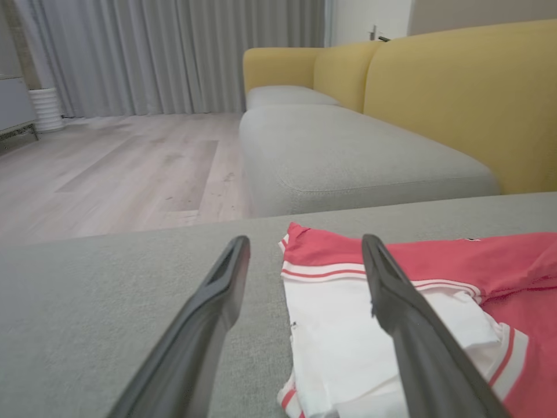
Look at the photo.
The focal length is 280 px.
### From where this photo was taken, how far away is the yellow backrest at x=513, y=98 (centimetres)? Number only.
62.8

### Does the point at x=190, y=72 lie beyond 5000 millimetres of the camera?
no

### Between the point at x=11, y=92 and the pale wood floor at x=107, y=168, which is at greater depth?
point at x=11, y=92

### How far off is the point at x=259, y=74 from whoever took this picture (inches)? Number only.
102.9

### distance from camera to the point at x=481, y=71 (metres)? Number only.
0.720

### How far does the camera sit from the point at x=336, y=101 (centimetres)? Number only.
177.4

